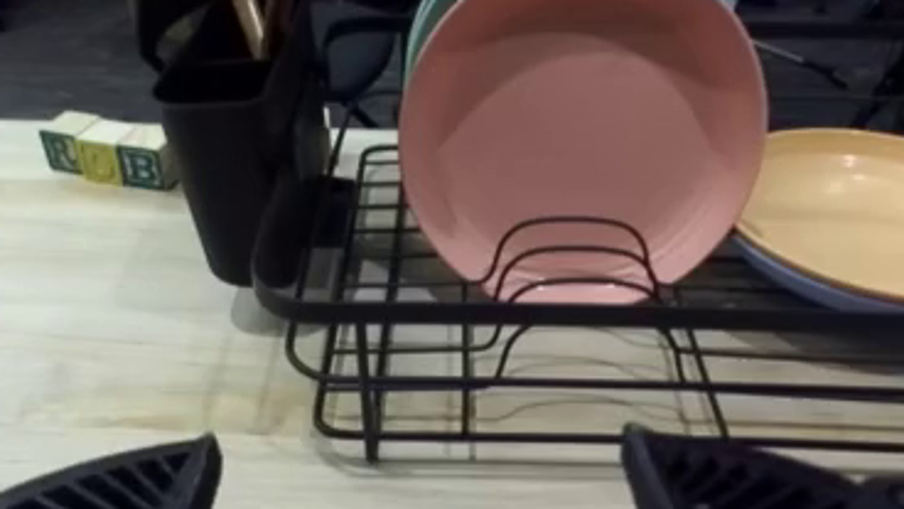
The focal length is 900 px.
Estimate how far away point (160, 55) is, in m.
1.907
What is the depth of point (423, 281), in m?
0.501
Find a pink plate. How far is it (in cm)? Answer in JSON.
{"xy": [585, 109], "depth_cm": 44.5}
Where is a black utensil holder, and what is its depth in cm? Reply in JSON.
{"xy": [268, 94], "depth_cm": 38.5}
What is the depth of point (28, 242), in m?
0.534
